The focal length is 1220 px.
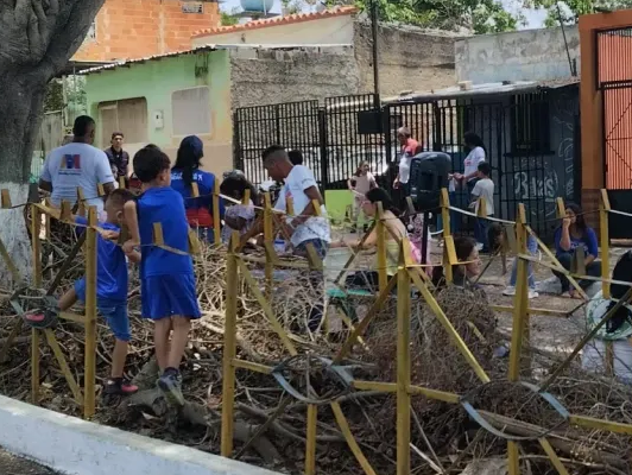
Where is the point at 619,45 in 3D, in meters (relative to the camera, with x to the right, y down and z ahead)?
(4.04, -2.56, 15.96)

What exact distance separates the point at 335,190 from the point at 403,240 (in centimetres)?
1529

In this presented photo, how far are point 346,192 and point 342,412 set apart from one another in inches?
579

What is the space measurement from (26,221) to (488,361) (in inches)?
167

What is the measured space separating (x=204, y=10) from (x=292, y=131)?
19261mm

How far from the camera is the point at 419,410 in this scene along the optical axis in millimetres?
5250

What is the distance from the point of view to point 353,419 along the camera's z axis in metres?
5.63

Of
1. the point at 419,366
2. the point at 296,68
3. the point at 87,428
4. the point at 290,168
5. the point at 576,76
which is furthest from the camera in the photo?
the point at 296,68

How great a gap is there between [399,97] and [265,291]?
525 inches

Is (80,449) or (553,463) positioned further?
(80,449)

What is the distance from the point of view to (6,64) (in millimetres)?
8418

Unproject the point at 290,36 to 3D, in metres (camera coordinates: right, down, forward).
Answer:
(-0.55, -4.45, 27.15)

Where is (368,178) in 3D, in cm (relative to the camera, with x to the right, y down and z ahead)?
(59, -64, 1341)

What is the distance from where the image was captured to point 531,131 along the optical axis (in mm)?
17109

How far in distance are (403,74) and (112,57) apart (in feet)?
40.7

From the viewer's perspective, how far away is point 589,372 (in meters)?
4.94

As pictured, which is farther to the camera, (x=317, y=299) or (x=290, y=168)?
(x=290, y=168)

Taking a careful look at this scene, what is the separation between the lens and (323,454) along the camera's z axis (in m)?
5.61

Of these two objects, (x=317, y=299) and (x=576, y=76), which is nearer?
(x=317, y=299)

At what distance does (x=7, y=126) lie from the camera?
8.67m

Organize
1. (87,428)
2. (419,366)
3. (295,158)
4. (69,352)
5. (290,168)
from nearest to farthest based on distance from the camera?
(419,366)
(87,428)
(69,352)
(290,168)
(295,158)

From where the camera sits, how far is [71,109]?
28.3 m

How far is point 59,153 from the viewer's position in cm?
890
